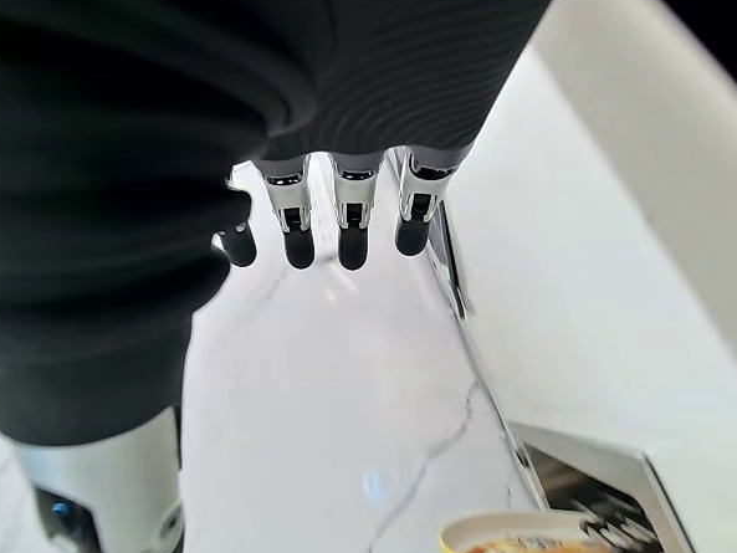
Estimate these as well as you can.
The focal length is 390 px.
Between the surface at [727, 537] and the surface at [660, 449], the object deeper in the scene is the surface at [660, 449].
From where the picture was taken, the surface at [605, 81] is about 14.7cm away.
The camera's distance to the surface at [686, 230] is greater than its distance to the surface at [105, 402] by 7.4cm.
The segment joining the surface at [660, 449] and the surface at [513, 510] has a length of 52.6cm.
